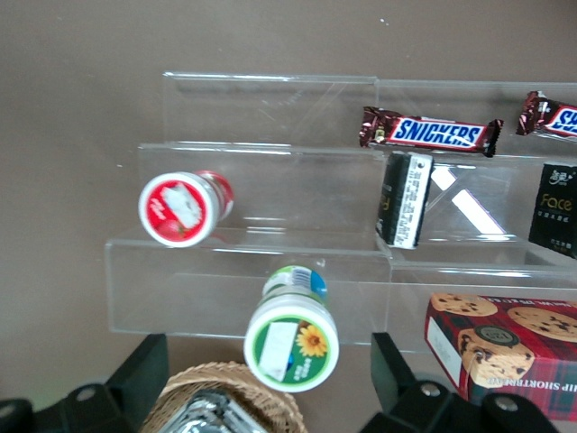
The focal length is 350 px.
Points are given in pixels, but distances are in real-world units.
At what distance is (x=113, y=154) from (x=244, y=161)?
16.2cm

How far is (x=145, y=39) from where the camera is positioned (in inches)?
15.50

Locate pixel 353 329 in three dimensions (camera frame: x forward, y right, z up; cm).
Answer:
(28.6, 5.0, -9.3)

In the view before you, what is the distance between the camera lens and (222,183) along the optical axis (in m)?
0.312

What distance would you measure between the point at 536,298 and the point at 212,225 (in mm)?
257

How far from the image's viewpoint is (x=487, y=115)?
0.393 m

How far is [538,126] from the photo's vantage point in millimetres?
351

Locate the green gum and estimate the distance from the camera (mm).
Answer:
[292, 340], 196 mm

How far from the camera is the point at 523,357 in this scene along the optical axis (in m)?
0.195

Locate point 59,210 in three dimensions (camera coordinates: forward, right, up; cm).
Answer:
(43.0, -29.2, 0.8)

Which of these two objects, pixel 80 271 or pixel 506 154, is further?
pixel 80 271

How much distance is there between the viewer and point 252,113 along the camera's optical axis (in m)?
0.403

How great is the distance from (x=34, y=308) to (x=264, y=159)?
36.4 centimetres

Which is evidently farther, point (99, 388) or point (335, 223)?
point (335, 223)

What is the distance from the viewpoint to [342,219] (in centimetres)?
40.4

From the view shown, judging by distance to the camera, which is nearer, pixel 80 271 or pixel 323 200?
pixel 323 200

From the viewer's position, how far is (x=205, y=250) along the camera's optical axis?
0.918 ft

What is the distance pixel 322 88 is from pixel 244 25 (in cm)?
11.2
